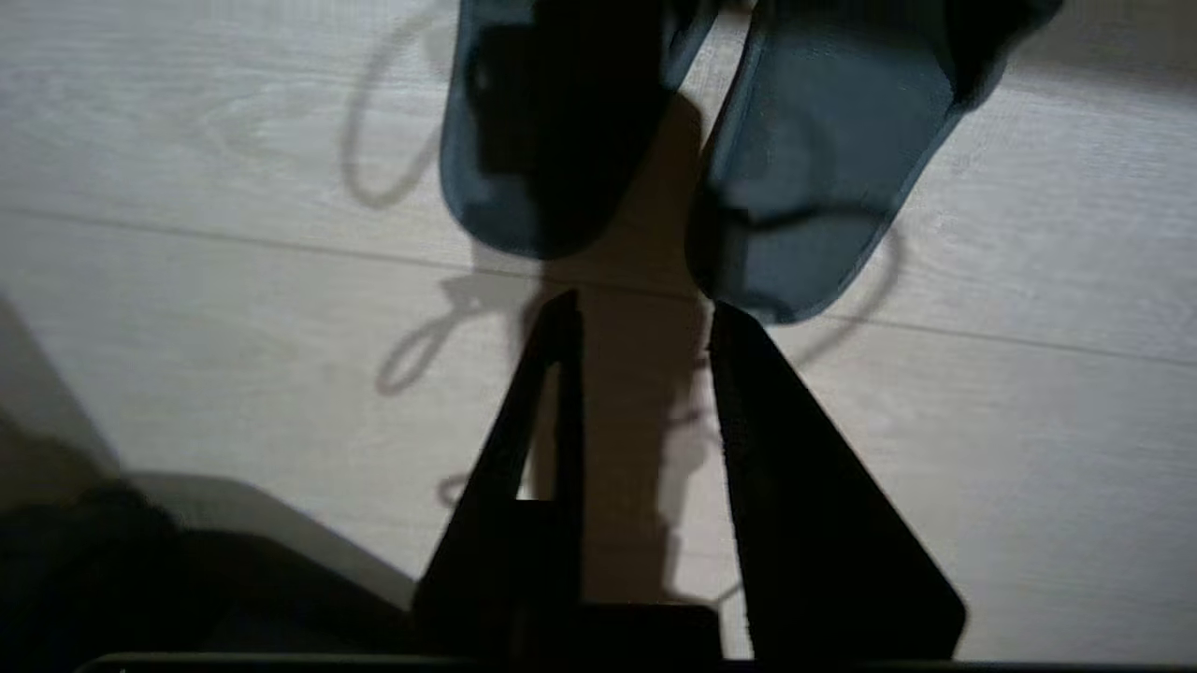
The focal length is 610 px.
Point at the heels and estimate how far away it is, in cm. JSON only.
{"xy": [562, 113], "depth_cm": 23.9}
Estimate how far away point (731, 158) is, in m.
0.24
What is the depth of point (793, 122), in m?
0.23
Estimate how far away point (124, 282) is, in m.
0.30
